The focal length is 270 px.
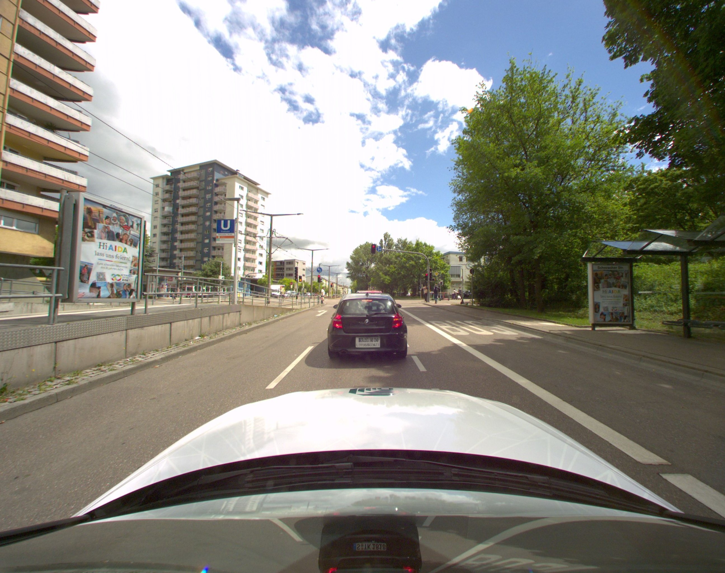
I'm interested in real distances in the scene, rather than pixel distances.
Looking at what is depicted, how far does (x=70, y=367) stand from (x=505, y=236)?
16721 millimetres

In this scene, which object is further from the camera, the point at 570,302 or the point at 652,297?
the point at 570,302

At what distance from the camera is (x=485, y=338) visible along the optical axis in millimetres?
8073

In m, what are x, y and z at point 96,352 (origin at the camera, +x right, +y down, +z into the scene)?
(-4.88, 1.19, 4.88)

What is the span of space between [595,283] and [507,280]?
14.5 meters

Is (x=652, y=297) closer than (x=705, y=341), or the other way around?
(x=705, y=341)

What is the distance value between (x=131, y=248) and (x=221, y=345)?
3.09 m

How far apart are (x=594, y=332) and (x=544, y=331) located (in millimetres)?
1350

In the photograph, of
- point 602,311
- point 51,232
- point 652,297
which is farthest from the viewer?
point 51,232

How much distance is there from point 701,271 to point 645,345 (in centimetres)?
1074

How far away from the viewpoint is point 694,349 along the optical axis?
5858 millimetres

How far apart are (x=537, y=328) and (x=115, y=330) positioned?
1122 cm

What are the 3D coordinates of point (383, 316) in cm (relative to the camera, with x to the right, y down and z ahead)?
(32, 64, 547)

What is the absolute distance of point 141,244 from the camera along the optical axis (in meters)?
5.90

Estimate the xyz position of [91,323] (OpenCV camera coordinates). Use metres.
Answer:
(-4.80, 0.65, 4.71)

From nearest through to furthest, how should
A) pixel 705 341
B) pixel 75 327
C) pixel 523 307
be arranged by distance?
pixel 75 327, pixel 705 341, pixel 523 307

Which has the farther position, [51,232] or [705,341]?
[51,232]

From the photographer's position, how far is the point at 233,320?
9799 mm

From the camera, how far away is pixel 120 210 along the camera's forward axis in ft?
17.6

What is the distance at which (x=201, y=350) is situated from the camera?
6.84 metres

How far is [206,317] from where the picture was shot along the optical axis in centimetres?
820

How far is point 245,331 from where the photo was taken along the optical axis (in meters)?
9.39

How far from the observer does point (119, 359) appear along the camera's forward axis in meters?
5.28
